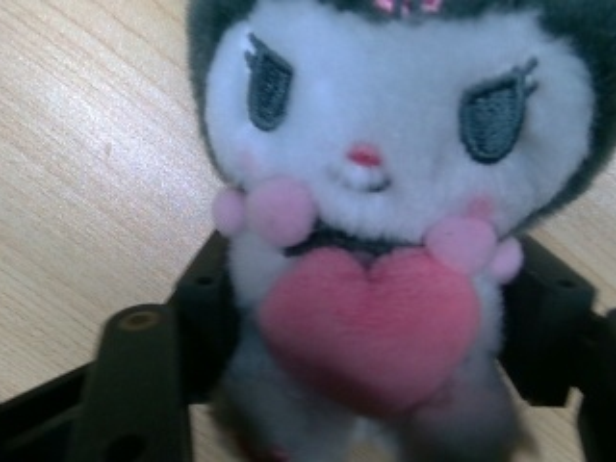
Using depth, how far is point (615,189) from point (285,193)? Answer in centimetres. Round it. approximately 9 centimeters
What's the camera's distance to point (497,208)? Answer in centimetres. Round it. approximately 6 centimeters
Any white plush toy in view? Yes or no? yes
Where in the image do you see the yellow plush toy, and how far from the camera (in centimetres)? I don't see any yellow plush toy in this image.
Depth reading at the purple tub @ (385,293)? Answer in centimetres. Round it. I can't find the purple tub in this picture.
